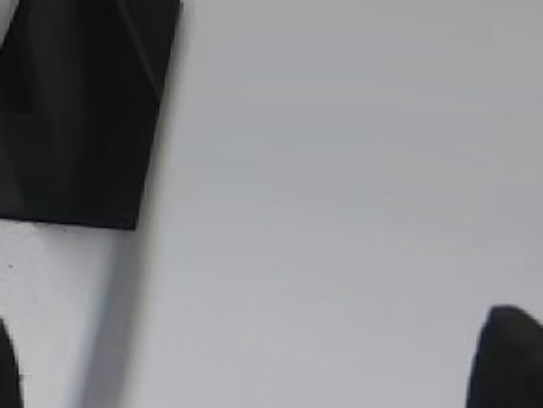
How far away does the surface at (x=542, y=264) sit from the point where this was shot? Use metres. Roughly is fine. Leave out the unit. 0.41
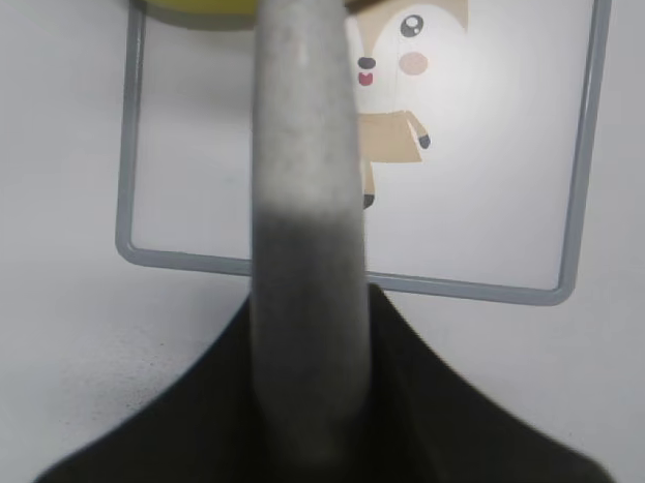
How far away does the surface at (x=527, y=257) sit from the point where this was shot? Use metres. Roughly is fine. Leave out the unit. 0.24
